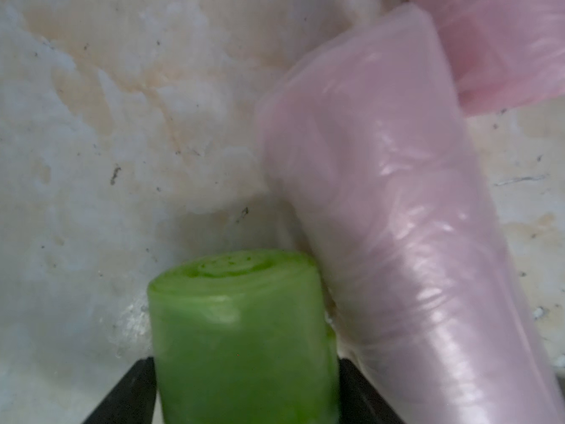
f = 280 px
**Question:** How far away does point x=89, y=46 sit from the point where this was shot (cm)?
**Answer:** Approx. 9.4 centimeters.

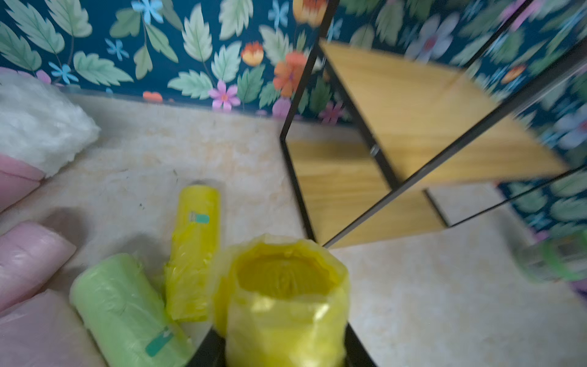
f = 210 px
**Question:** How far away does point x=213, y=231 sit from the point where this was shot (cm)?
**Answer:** Approx. 24.2 centimeters.

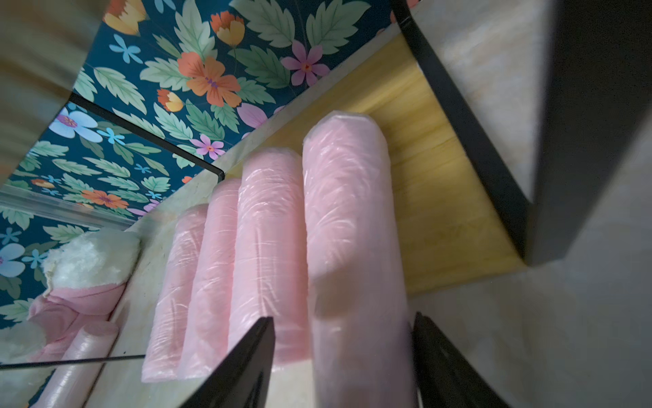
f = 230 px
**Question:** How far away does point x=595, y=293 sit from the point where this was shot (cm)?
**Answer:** Approx. 9.1 centimeters.

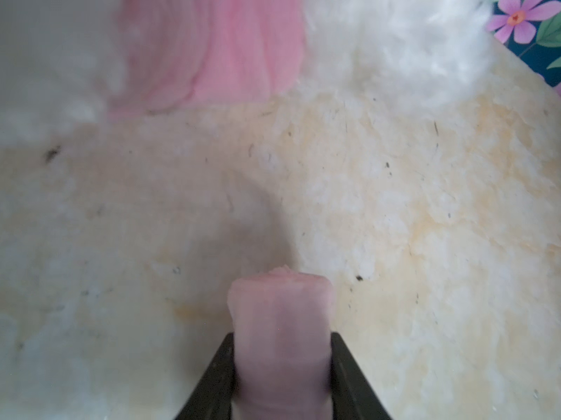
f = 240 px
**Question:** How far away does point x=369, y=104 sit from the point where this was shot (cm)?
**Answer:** Approx. 16.9 centimeters.

